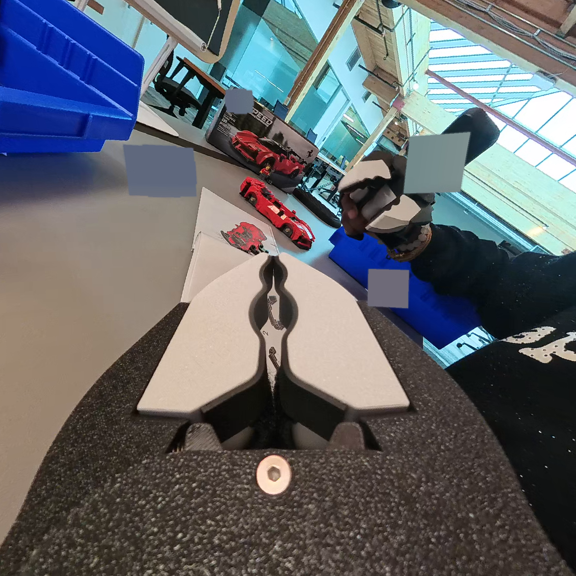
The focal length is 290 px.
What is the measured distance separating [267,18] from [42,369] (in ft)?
21.23

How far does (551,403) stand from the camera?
228 mm

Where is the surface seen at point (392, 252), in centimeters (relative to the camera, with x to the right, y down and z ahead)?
(15.1, -5.3, 42.7)

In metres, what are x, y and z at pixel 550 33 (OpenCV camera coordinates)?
(2.878, -2.810, 3.197)

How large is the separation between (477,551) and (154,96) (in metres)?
5.21

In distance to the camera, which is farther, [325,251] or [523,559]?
[325,251]

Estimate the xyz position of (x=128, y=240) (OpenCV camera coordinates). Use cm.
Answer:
(-13.2, -3.9, 22.7)

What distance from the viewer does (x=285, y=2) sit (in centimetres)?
459.2

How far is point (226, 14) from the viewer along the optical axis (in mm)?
517

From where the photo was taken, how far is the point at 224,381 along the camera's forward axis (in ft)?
0.23

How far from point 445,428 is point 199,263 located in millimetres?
211

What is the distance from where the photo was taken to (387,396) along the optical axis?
69mm

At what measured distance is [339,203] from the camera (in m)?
0.37

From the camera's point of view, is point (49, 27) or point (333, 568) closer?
point (333, 568)

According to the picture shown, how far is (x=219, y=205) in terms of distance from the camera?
414 millimetres

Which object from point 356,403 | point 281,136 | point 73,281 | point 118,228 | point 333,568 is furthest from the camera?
point 281,136

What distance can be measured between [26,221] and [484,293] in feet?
1.86

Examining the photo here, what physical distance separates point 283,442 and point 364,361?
12.3 centimetres

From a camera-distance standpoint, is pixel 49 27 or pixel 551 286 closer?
pixel 49 27

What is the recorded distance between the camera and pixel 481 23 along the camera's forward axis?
137.37 inches

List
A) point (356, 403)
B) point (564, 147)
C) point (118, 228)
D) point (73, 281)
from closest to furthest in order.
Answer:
point (356, 403)
point (73, 281)
point (118, 228)
point (564, 147)

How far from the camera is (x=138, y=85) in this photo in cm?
26.5

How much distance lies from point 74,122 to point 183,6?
0.40m
